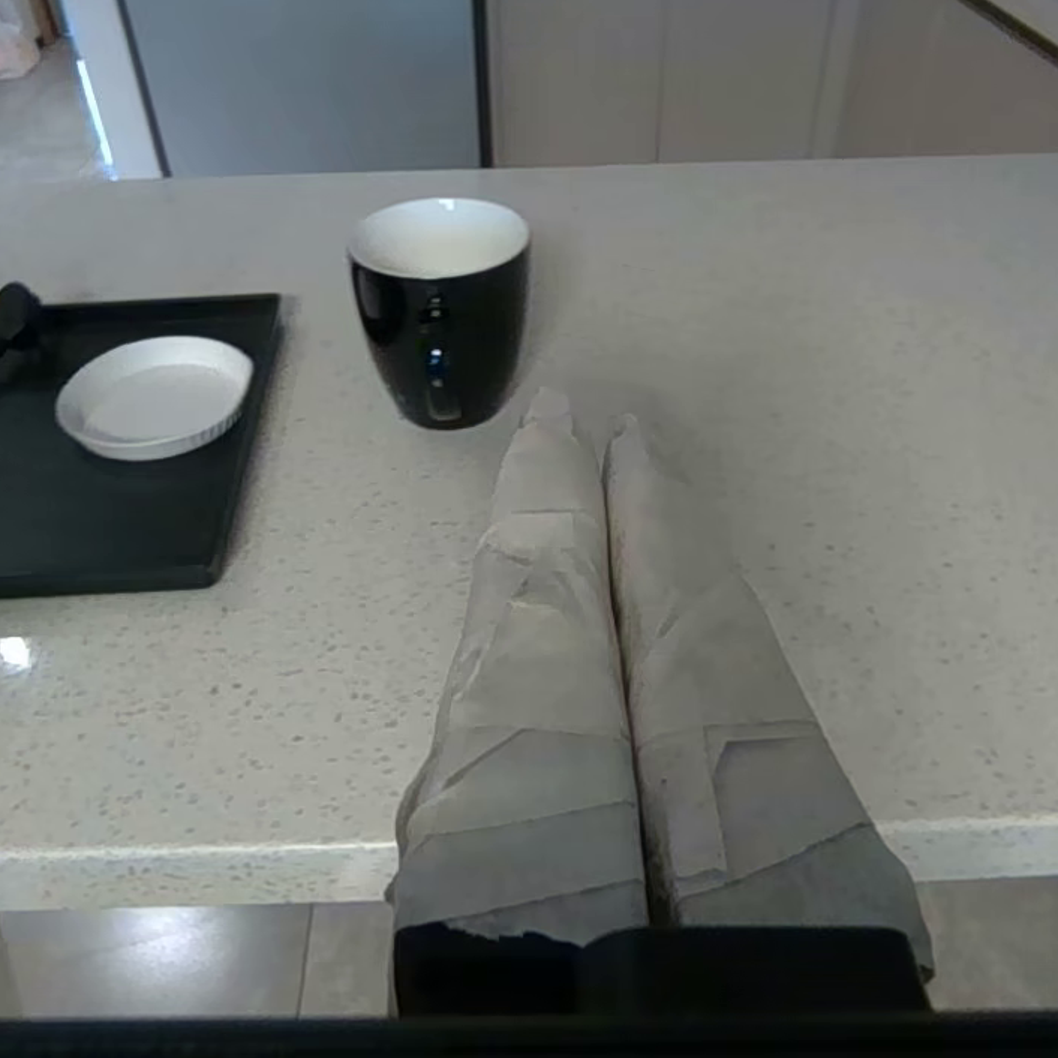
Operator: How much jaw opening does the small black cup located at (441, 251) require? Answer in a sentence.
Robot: The small black cup located at (441, 251) is approximately 3.2 inches in width.
